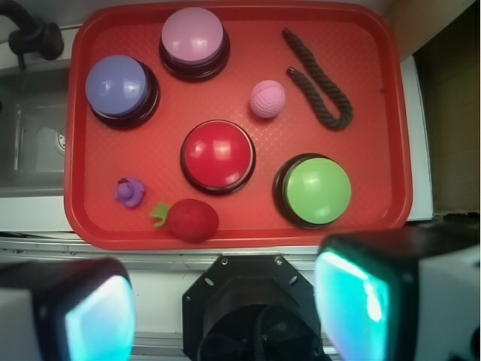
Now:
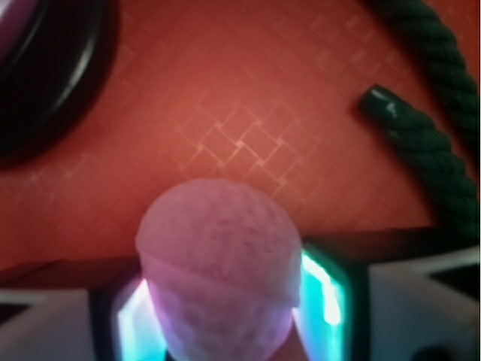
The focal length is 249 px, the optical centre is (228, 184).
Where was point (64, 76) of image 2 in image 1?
[222, 61]
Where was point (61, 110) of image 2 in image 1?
[219, 68]
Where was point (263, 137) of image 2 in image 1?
[264, 78]
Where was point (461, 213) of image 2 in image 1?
[310, 93]
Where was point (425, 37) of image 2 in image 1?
[303, 55]
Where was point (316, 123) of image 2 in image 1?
[277, 76]
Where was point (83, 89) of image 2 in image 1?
[223, 65]
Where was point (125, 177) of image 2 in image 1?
[231, 86]
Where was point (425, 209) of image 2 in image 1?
[305, 97]
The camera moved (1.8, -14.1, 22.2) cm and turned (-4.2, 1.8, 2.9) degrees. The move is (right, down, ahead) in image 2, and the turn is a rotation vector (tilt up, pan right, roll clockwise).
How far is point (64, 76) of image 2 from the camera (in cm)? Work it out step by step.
Same point in image 1: (222, 61)
Lens distortion: too large to triangulate
Depth ≈ 6.0 cm
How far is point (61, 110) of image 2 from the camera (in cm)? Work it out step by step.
Same point in image 1: (219, 68)
Lens distortion: too large to triangulate
Depth ≈ 6.4 cm
